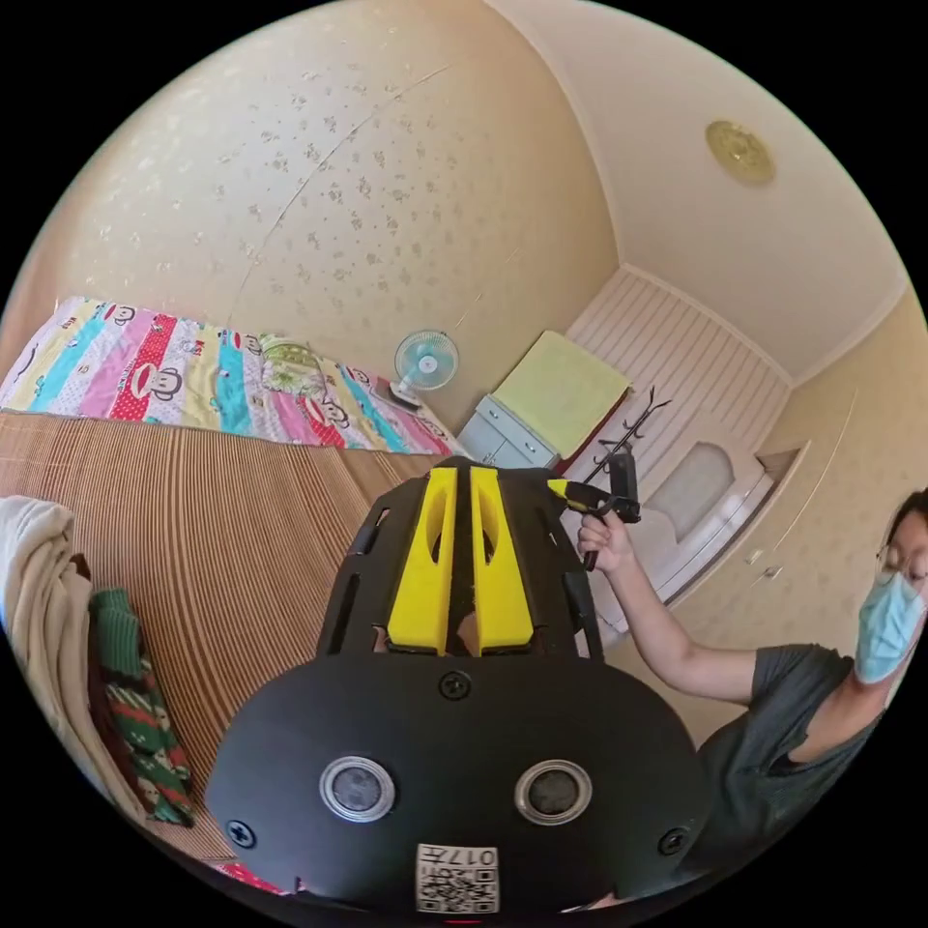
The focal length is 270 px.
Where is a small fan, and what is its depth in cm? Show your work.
Position in the image: (426, 359)
Endpoints: (395, 356), (445, 384)
Size in the image = sqrt((445 - 395)^2 + (384 - 356)^2) = 57 px
True size ≈ 32.2 cm
Distance = focal length * true size / size in the image = 270 * 32.2 / 57 = 152.5 cm
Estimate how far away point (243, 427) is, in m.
0.583
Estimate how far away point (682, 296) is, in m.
1.819
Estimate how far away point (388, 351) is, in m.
1.514
